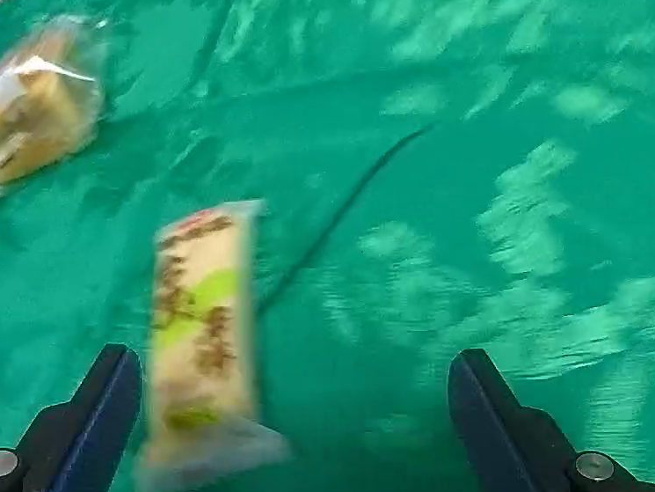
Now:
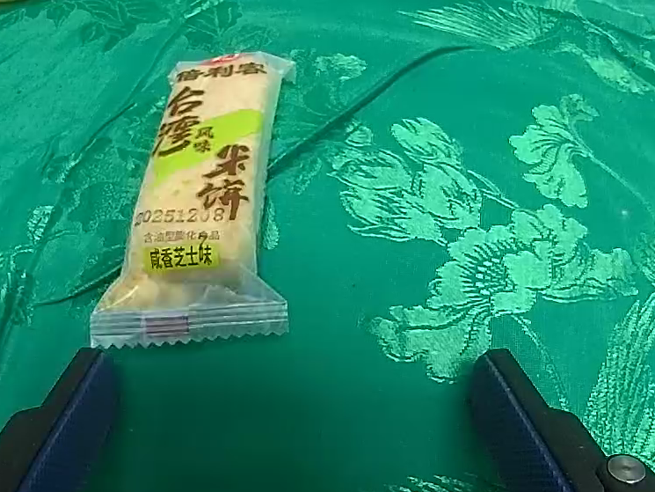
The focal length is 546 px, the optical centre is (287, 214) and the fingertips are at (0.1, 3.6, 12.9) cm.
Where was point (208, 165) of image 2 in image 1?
[196, 332]
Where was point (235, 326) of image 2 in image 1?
[247, 463]
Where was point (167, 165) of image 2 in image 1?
[164, 338]
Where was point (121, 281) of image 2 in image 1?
[151, 441]
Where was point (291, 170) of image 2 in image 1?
[278, 306]
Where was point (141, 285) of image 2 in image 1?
[166, 444]
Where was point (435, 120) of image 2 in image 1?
[404, 219]
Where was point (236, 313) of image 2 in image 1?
[246, 454]
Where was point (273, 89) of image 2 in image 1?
[246, 236]
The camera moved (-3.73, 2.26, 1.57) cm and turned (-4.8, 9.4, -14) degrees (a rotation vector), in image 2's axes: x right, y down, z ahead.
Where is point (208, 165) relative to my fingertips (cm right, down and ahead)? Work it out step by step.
Match in image 1: (196, 332)
Lens distortion: small
With the camera's turn undone = (196, 332) rotated by (4.8, -9.4, 14) degrees = (82, 252)
Disparity in x = 82 - 208 = -126 px
Pixels from centre = 82 - 287 = -205 px
Depth = (focal length · move right - pixels from centre · move ahead) / disparity = (546 · (-3.73) - (-205) · 1.57) / (-126) = (-2036.58 - (-321.85)) / (-126) = -1714.73 / (-126) = 13.6 cm
Right of the camera = (x - centre x) · depth / focal length = (208 - 287) · 13.6 / 546 = -2.0 cm
Down from the camera = (y - centre y) · depth / focal length = (165 - 214) · 13.6 / 546 = -1.2 cm
Offset = (right, down, depth) - fingertips = (-2.0, -1.2, 13.6) - (0.1, 3.6, 12.9) = (-2.1, -4.8, 0.7) cm
Is that point where the fingertips would close? no
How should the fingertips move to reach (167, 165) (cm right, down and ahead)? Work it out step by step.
Match in image 1: (164, 338)
Lens distortion: small
With the camera's turn undone = (164, 338) rotated by (4.8, -9.4, 14) degrees = (46, 251)
Disparity in x = 46 - 167 = -121 px
Pixels from centre = 46 - 287 = -241 px
Depth = (focal length · move right - pixels from centre · move ahead) / disparity = (546 · (-3.73) - (-241) · 1.57) / (-121) = (-2036.58 - (-378.37)) / (-121) = -1658.21 / (-121) = 13.7 cm
Right of the camera = (x - centre x) · depth / focal length = (167 - 287) · 13.7 / 546 = -3.0 cm
Down from the camera = (y - centre y) · depth / focal length = (165 - 214) · 13.7 / 546 = -1.2 cm
Offset = (right, down, depth) - fingertips = (-3.0, -1.2, 13.7) - (0.1, 3.6, 12.9) = (-3.1, -4.8, 0.8) cm
Is that point where the fingertips would close? no
